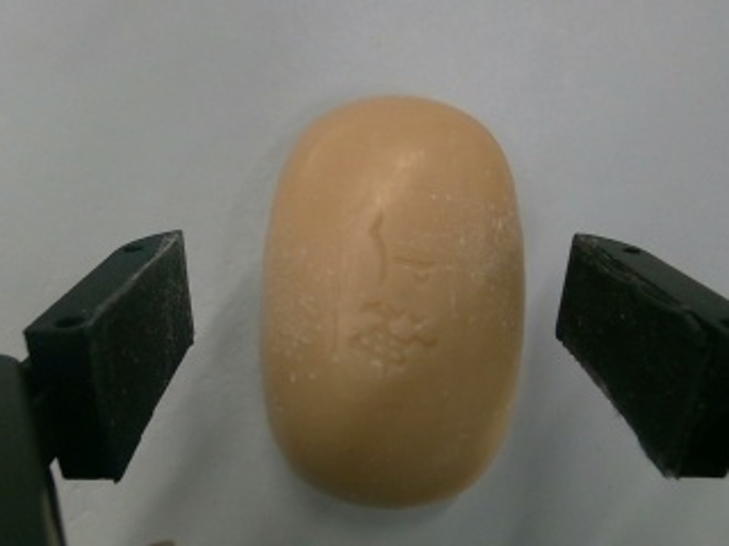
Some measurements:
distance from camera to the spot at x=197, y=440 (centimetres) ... 12.5
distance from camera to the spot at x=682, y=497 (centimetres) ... 12.7
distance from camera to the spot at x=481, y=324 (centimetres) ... 10.2
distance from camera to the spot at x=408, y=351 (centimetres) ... 10.0
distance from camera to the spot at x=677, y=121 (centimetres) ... 13.5
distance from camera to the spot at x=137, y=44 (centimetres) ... 13.3
